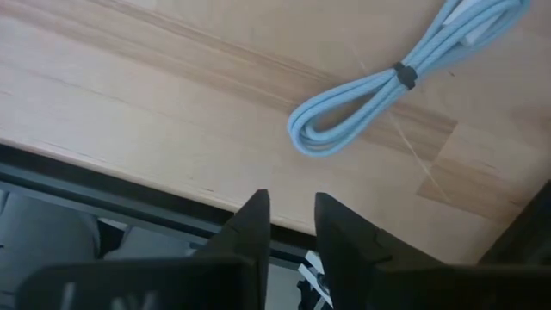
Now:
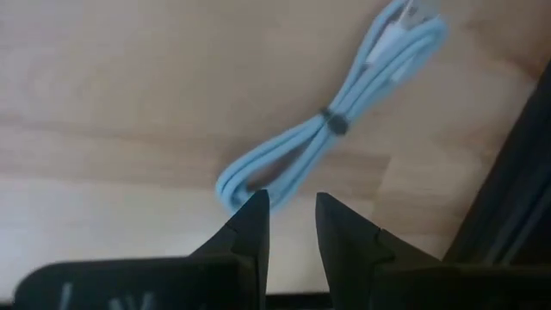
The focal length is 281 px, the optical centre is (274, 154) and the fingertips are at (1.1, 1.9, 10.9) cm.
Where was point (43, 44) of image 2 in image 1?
out of view
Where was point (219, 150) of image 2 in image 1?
[306, 80]
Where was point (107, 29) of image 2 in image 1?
out of view
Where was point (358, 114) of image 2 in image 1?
[426, 72]
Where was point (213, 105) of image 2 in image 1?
[311, 38]
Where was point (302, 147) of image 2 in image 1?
[370, 95]
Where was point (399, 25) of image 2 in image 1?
out of view
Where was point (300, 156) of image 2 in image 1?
[365, 103]
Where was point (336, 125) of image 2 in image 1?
[404, 79]
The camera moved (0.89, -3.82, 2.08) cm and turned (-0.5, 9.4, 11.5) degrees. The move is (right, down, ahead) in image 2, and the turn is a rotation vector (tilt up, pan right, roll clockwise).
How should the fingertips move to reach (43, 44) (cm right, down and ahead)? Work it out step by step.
Same point in image 1: out of view, so can't triangulate
Depth ≈ 9.4 cm
Right of the camera = (x - centre x) * depth / focal length = (43 - 274) * 9.4 / 281 = -7.7 cm
Down from the camera = (y - centre y) * depth / focal length = (44 - 154) * 9.4 / 281 = -3.7 cm
From the fingertips = (right, down, depth) - fingertips = (-7.7, -3.7, 9.4) - (1.1, 1.9, 10.9) = (-8.8, -5.6, -1.5) cm
Between the fingers? no
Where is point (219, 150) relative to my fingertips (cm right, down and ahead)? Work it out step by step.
Same point in image 1: (306, 80)
Lens distortion: small
Corrected for the turn = (306, 80) rotated by (0.5, -9.4, -11.5) degrees = (244, 77)
Shift in y = 77 - 150 = -73 px
Pixels from centre = 77 - 154 = -77 px
Depth = (focal length * move down - pixels from centre * move ahead) / shift = (281 * (-3.82) - (-77) * 2.08) / (-73) = (-1073.42 - (-160.16)) / (-73) = -913.26 / (-73) = 12.5 cm
Right of the camera = (x - centre x) * depth / focal length = (219 - 274) * 12.5 / 281 = -2.4 cm
Down from the camera = (y - centre y) * depth / focal length = (150 - 154) * 12.5 / 281 = -0.2 cm
From the fingertips = (right, down, depth) - fingertips = (-2.4, -0.2, 12.5) - (1.1, 1.9, 10.9) = (-3.5, -2.1, 1.6) cm
Between the fingers? no
